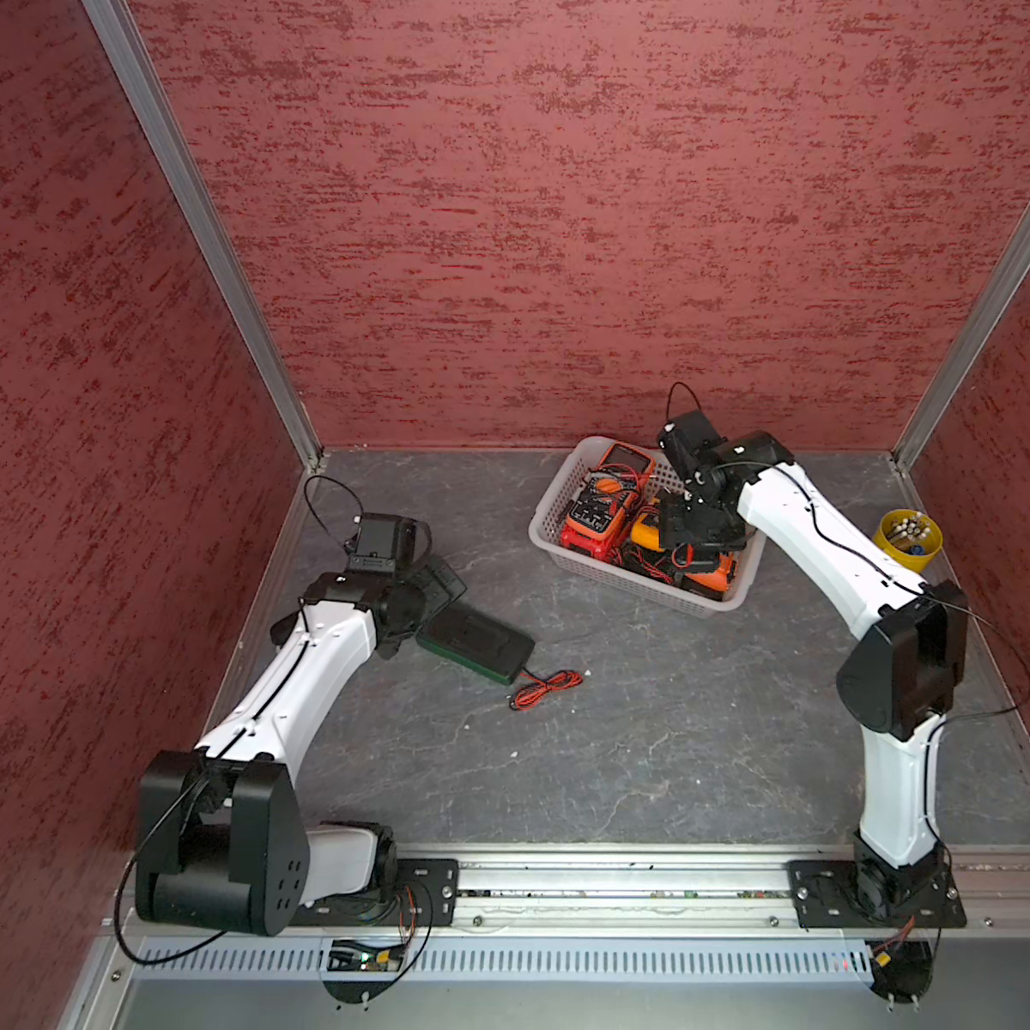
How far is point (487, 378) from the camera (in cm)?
113.2
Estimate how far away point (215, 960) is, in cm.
71.3
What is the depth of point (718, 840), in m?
0.79
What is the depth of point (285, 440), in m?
1.20
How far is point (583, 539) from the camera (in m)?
0.98
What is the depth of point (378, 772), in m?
0.85
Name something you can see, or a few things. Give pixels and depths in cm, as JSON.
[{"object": "green black multimeter face down", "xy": [498, 651], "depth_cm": 92.8}, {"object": "aluminium front rail", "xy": [502, 893], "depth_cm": 76.7}]
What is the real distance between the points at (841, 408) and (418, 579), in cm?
86.0
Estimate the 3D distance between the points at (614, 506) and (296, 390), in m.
0.65
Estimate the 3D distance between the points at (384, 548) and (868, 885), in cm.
63.3
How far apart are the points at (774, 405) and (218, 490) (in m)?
0.97
